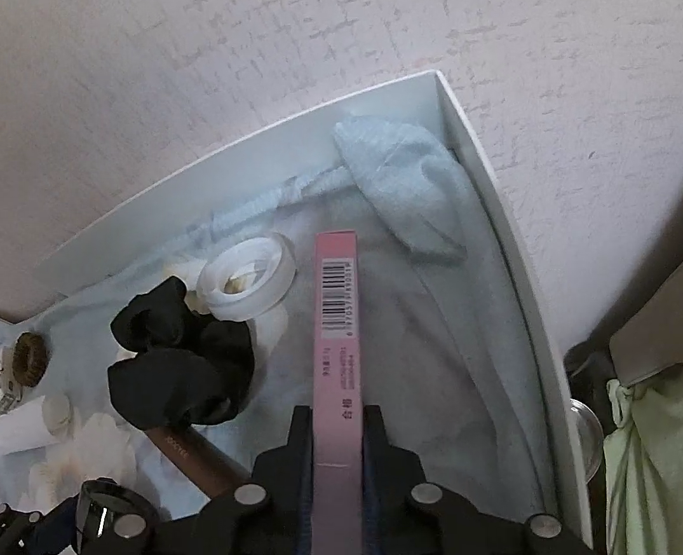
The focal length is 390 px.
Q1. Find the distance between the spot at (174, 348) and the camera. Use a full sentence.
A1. The scene depth at the spot at (174, 348) is 12.7cm.

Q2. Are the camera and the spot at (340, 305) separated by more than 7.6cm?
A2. Yes.

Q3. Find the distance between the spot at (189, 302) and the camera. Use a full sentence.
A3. The distance between the lens and the spot at (189, 302) is 15.9cm.

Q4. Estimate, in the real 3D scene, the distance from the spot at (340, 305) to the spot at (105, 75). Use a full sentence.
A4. The spot at (340, 305) and the spot at (105, 75) sit about 11.8cm from each other.

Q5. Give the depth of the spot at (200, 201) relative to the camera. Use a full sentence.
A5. From where the picture was taken, the spot at (200, 201) is about 16.4cm away.

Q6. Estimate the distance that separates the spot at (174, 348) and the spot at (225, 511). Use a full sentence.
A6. The straight-line distance between the spot at (174, 348) and the spot at (225, 511) is 7.6cm.

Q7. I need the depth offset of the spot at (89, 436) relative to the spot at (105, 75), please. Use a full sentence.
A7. The depth gap between the spot at (105, 75) and the farther spot at (89, 436) is 5.4cm.

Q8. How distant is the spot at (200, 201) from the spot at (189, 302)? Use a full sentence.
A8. The actual distance between the spot at (189, 302) and the spot at (200, 201) is close to 4.5cm.

